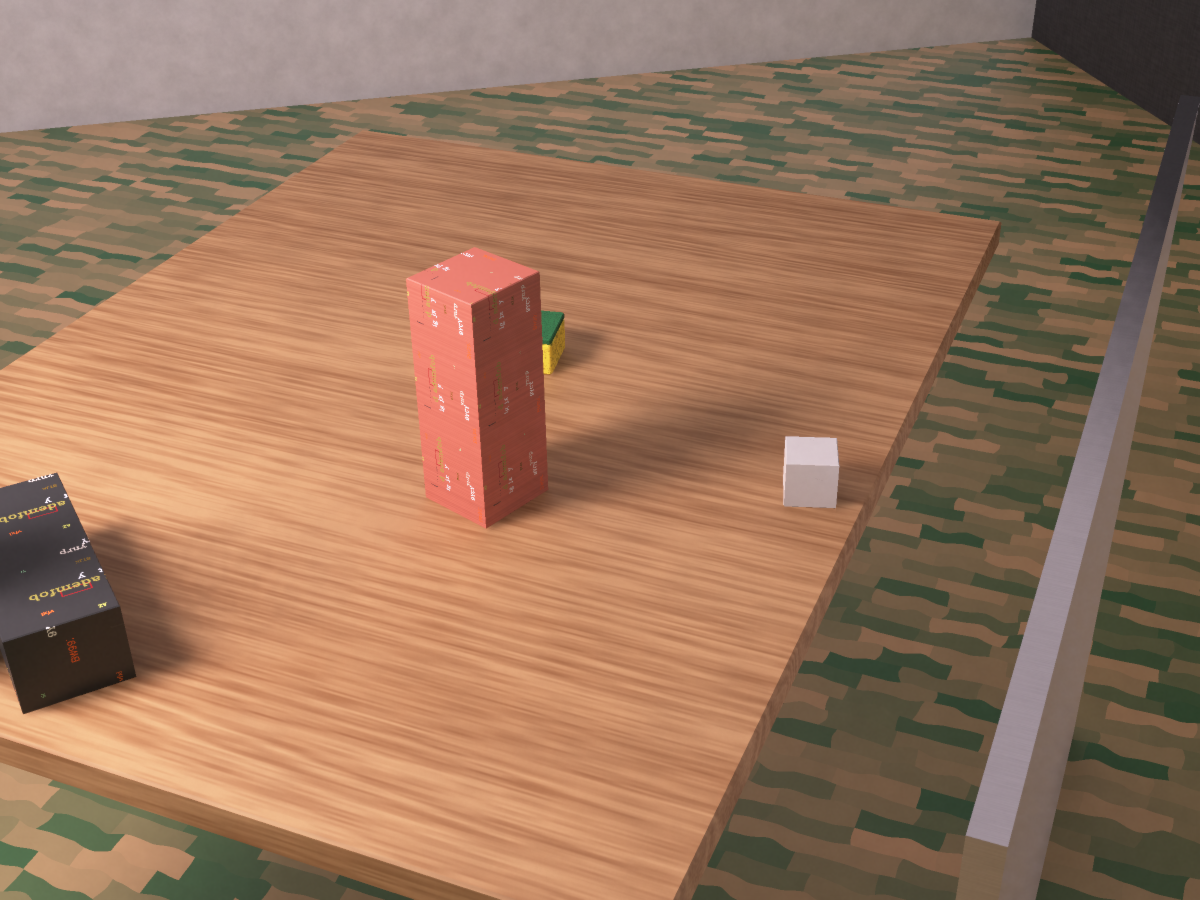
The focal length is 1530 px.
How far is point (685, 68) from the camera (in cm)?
442.1
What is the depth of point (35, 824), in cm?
195.7
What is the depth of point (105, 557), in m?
1.216
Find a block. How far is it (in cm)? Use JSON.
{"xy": [810, 472], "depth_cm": 124.1}
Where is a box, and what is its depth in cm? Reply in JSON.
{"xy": [55, 600], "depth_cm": 106.3}
